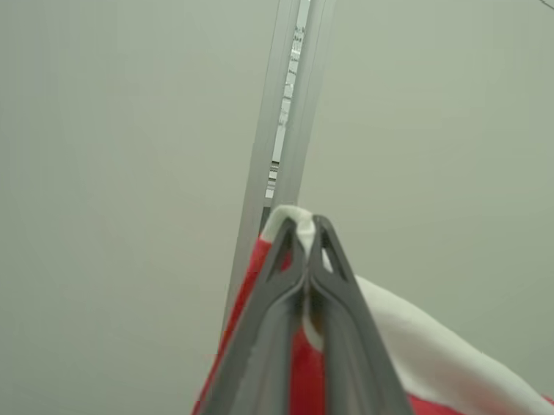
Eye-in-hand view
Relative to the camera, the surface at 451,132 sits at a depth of 63 centimeters.
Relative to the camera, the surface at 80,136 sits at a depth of 43 centimeters.
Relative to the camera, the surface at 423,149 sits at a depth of 61 centimeters.
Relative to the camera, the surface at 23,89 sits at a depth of 41 centimeters.
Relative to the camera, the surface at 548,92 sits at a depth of 70 centimeters.
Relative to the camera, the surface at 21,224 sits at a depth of 43 centimeters.
